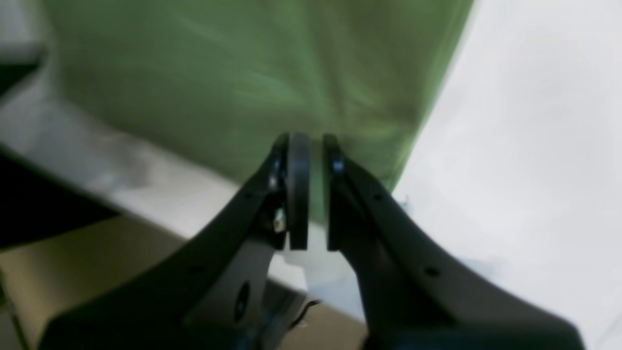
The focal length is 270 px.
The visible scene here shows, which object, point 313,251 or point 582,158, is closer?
point 582,158

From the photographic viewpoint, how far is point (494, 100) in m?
0.120

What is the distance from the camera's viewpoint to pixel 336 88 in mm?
143

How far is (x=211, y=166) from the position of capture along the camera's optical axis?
0.606 ft

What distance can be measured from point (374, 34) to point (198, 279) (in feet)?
0.420

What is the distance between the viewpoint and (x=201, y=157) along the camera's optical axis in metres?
0.185

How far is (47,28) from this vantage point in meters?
0.195

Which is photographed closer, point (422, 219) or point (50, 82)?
point (422, 219)

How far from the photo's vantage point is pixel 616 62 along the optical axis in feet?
0.335

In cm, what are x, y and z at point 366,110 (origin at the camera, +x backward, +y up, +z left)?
(-14.1, 3.4, -2.9)

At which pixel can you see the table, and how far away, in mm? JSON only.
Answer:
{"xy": [524, 146], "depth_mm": 123}

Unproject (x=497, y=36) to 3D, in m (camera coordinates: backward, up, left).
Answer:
(-0.111, 0.059, -0.078)

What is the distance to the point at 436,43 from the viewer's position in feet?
0.397

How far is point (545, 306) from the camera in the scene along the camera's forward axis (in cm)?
14.3

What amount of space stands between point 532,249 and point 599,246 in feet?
0.091

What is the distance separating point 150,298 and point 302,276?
0.498 ft

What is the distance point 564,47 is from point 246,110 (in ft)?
0.506
